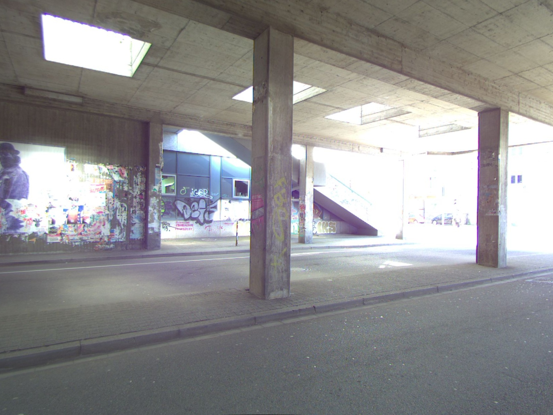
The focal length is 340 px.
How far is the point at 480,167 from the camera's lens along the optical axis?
9398mm

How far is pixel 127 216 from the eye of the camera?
11866 millimetres

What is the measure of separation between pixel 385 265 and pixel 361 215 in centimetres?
1176

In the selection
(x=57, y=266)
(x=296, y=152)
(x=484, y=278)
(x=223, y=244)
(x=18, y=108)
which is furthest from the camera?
(x=296, y=152)

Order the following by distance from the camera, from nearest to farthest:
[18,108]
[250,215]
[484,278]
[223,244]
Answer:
[250,215], [484,278], [18,108], [223,244]

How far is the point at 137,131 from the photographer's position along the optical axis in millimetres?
12021

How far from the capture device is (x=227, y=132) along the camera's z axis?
14055mm

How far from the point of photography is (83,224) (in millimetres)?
11108

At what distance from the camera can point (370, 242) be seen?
1691 centimetres

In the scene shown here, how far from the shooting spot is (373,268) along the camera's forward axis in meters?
8.06

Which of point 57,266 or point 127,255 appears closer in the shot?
point 57,266

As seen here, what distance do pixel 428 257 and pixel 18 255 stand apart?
12359 millimetres

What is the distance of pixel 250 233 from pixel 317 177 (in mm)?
12186

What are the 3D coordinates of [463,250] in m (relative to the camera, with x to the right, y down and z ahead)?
(7.04, 1.58, 13.06)

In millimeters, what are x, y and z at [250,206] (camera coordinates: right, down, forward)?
(-425, -11, 5510)

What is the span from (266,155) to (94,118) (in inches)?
345

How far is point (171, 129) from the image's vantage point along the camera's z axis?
16063 millimetres

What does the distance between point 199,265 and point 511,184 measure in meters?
47.8

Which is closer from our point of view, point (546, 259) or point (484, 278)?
point (484, 278)

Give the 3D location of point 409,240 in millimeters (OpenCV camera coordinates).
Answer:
(7194, 1728, 18646)

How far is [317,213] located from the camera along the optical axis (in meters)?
21.1

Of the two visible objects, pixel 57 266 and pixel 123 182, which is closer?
pixel 57 266

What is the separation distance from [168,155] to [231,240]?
509 cm
